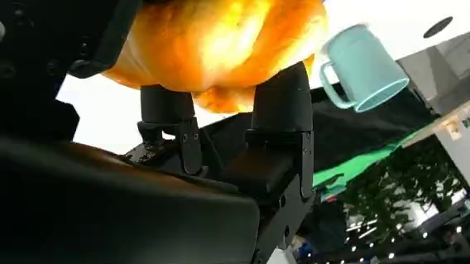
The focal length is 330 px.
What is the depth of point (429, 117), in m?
0.976
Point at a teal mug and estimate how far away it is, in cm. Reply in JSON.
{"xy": [372, 78], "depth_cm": 40.2}
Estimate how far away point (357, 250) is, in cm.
520.4
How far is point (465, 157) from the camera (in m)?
2.055
